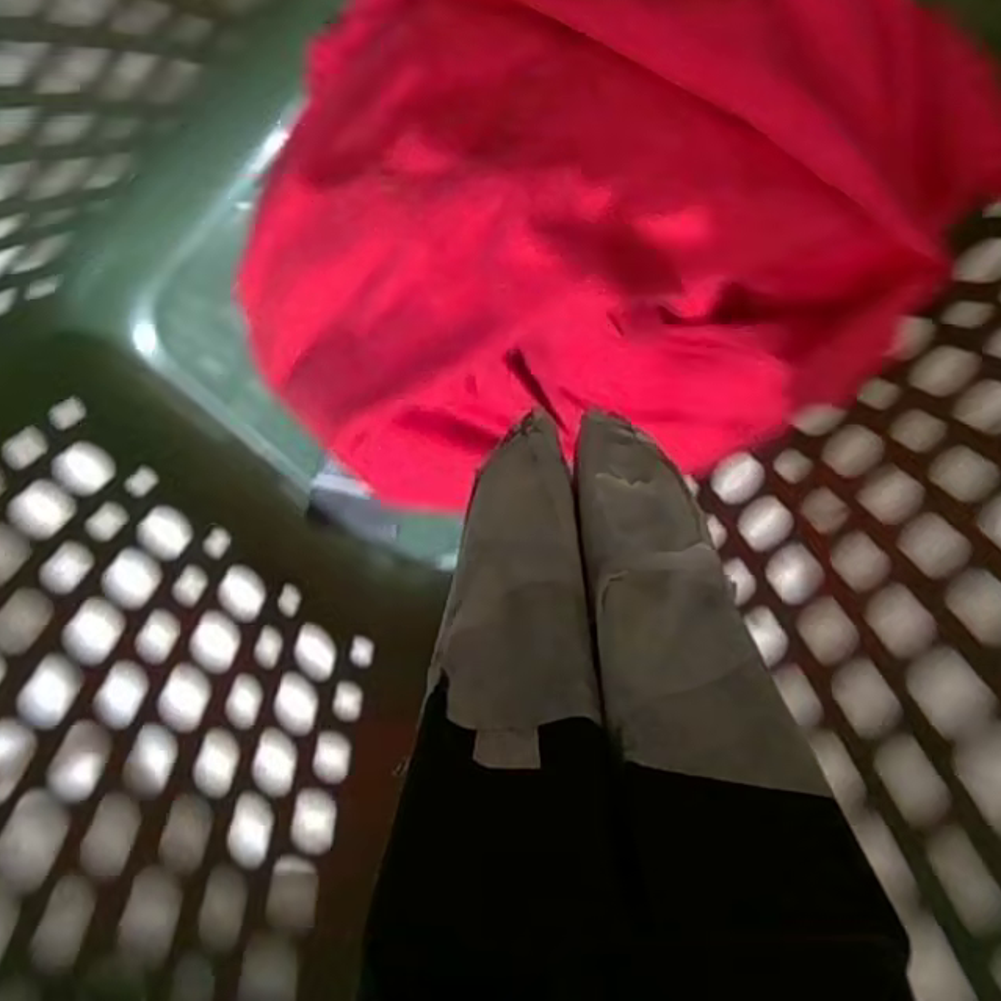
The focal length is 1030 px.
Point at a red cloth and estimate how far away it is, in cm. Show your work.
Location: (650, 140)
Edges: (257, 216), (961, 216)
Apparent size = 961 - 257 = 704 px
Physical size ~ 23.8 cm
Distance from the camera = focal length * physical size / apparent size = 1030 * 23.8 / 704 = 34.8 cm
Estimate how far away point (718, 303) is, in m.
0.34
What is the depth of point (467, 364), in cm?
34.1
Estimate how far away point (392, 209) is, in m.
0.34
